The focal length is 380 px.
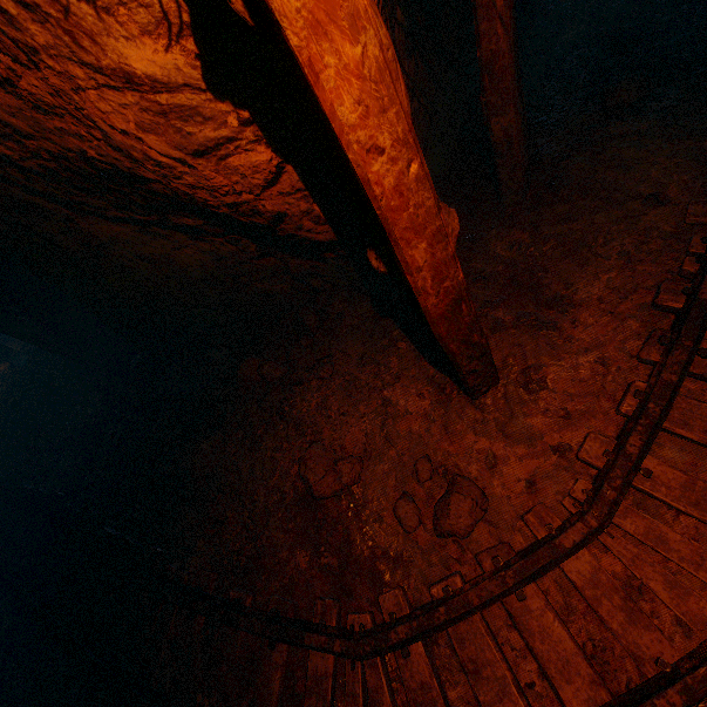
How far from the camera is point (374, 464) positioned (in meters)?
2.97

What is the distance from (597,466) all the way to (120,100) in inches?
129

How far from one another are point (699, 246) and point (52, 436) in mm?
7375

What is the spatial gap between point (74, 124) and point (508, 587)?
3.55 m

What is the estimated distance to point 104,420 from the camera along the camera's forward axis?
4994 mm

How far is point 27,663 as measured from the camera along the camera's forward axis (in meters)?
3.64

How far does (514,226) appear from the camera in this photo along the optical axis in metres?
3.46

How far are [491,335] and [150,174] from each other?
8.47 ft

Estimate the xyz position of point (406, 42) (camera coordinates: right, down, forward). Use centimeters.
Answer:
(43, -254, 314)

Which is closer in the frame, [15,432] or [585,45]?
[585,45]

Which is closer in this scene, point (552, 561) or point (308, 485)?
point (552, 561)

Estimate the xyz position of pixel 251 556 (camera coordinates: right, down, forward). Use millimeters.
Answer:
(-863, 1721, 3130)

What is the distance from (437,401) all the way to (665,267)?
6.16ft

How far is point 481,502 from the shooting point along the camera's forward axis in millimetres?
2548

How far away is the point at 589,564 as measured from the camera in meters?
2.11

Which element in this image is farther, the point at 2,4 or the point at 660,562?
the point at 660,562

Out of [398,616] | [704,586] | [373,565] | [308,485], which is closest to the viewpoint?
[704,586]

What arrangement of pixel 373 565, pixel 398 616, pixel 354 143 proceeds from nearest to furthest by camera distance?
pixel 354 143, pixel 398 616, pixel 373 565

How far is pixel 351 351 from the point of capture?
3646mm

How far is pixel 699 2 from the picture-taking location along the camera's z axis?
3.64 metres

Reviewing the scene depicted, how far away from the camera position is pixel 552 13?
14.0ft

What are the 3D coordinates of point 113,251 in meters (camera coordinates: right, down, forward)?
(-2.26, -0.95, 3.53)

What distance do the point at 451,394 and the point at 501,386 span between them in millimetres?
393
